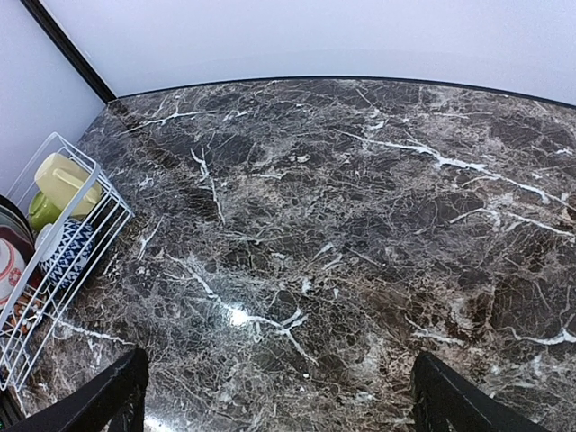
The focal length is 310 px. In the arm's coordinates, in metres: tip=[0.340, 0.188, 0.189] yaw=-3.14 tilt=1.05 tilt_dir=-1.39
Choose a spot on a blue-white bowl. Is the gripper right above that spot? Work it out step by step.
Blue-white bowl: pixel (73, 231)
Where the gripper would land: (344, 384)
Gap right in the picture ≈ -0.353 m
Gap up in the picture ≈ 0.182 m
Picture right, in the arm's axes = (cos(yaw), sin(yaw)) = (cos(-3.14), sin(-3.14)) = (-1.000, -0.002)
Picture up, in the arm's axes = (-sin(yaw), cos(yaw)) = (0.002, -1.000)
Move = gap right · picture right + gap up · picture up = -0.353 · (-1.000, -0.002) + 0.182 · (0.002, -1.000) = (0.353, -0.181) m
Target = tip + move = (0.340, 0.188) + (0.353, -0.181) = (0.693, 0.007) m
Length of the move = √(0.353² + (-0.181)²) = 0.397 m
Lined up (within 0.02 m)? 0.397 ≥ 0.02, so no
